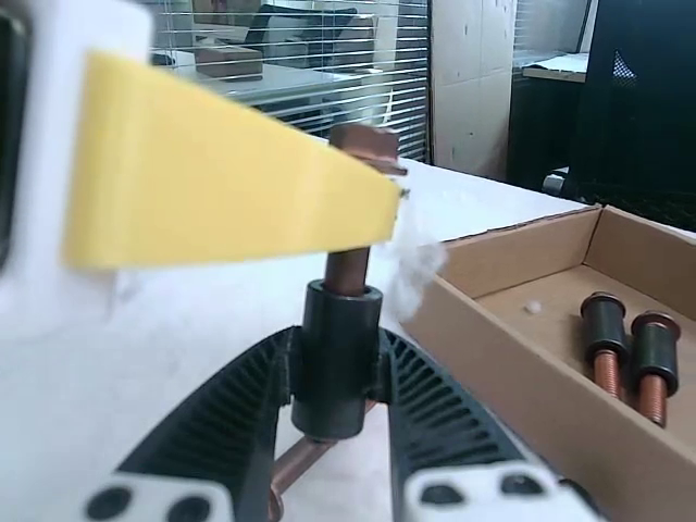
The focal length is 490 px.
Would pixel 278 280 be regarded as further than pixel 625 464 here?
Yes

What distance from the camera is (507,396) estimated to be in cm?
20.5

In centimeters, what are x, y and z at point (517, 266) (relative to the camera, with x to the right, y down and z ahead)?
(9.2, 0.3, 28.5)

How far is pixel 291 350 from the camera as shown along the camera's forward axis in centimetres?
12.3

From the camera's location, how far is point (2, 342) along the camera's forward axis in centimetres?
26.0

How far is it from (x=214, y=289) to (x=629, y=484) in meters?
0.239

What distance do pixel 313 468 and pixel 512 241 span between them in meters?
0.157

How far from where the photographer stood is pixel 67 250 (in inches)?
2.46

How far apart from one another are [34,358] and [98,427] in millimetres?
70

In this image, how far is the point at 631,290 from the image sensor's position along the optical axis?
29.5 cm

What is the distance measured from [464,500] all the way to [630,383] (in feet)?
0.618

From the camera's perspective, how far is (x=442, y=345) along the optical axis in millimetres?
238

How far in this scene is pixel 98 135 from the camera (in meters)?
0.061

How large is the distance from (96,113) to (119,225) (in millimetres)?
14

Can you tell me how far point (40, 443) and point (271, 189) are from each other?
0.618ft

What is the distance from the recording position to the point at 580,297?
29.0cm

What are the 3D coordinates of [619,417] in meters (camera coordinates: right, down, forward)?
(0.084, 0.050, 0.159)

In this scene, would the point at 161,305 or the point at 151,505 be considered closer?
the point at 151,505

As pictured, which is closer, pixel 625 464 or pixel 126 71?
pixel 126 71

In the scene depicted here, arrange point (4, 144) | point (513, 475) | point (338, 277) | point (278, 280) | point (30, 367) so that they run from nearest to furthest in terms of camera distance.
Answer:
point (4, 144)
point (513, 475)
point (338, 277)
point (30, 367)
point (278, 280)

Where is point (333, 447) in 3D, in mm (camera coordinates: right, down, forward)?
(-11, 77, 205)

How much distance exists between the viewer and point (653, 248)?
0.279 m

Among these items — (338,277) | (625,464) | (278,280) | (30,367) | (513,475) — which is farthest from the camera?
(278,280)
